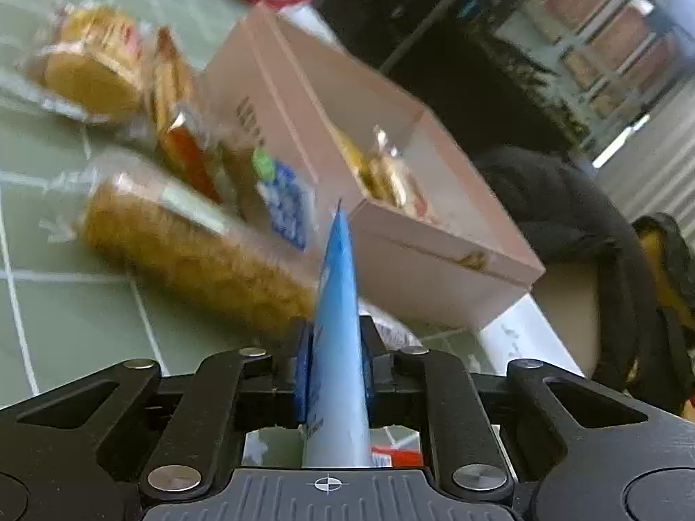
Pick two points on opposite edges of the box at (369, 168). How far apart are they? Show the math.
Real size ~ 27.6 cm
Edge pixels: (248, 13), (488, 322)
Size in the image = sqrt((488 - 248)**2 + (322 - 13)**2) = 391 px
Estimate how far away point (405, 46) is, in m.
2.454
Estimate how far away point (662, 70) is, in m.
2.844
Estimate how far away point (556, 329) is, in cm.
72.9
